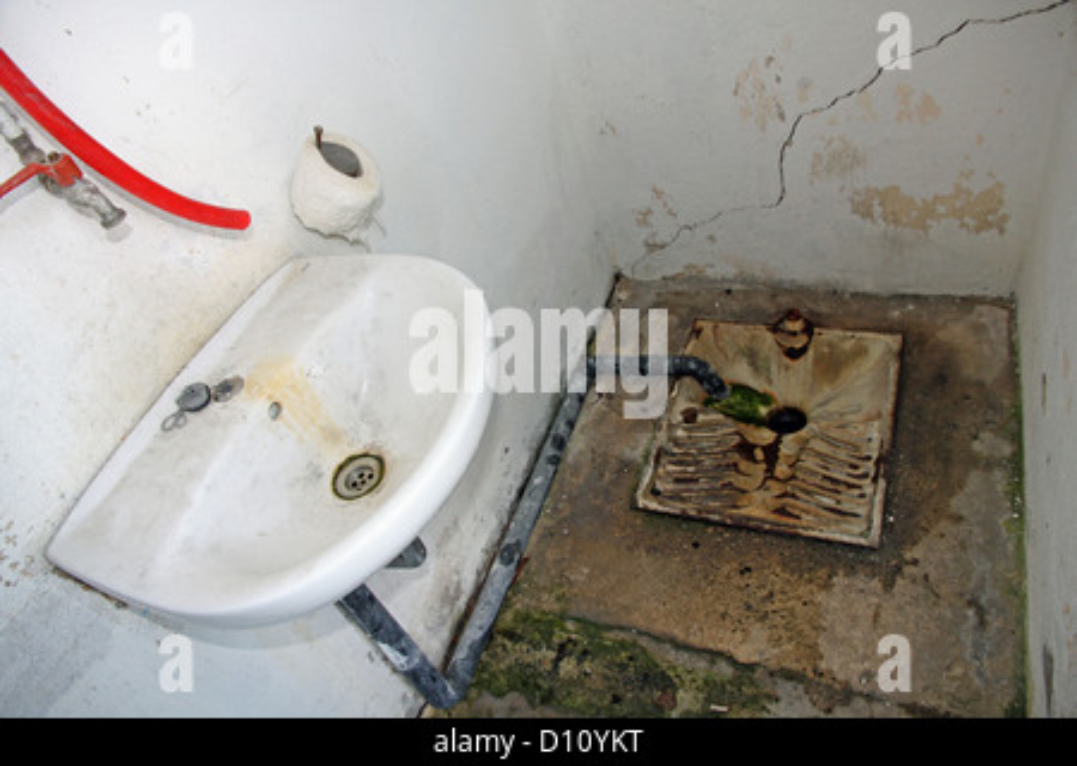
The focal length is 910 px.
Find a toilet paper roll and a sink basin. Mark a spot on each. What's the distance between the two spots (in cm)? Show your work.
Toilet paper roll: pixel (336, 192), depth ≈ 94.3 cm
Sink basin: pixel (290, 448), depth ≈ 88.6 cm
Gap in the image plane ≈ 26.3 cm
Depth gap = 94.3 - 88.6 = 5.7 cm
Straight-line distance = √(gap in the image plane² + depth gap²) = √(26.3² + 5.7²) = 26.9 cm
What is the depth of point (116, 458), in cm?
84.6
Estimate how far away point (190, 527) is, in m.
0.802
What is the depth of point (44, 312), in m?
0.797
